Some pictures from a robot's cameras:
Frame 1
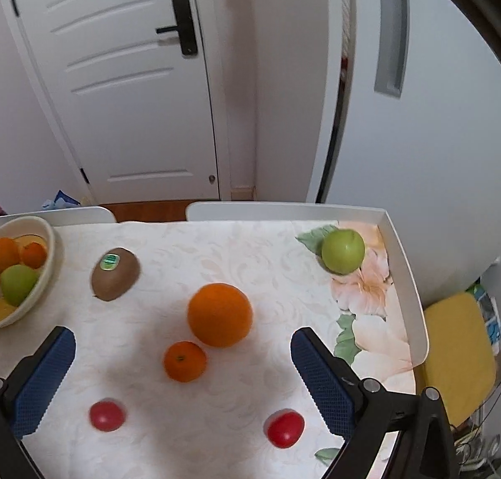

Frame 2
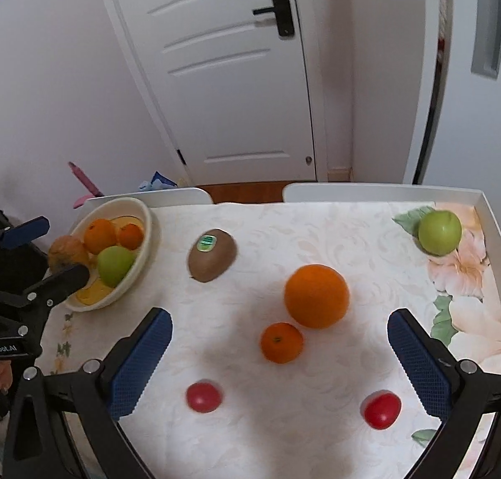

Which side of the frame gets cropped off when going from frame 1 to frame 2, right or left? right
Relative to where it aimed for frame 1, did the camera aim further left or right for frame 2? left
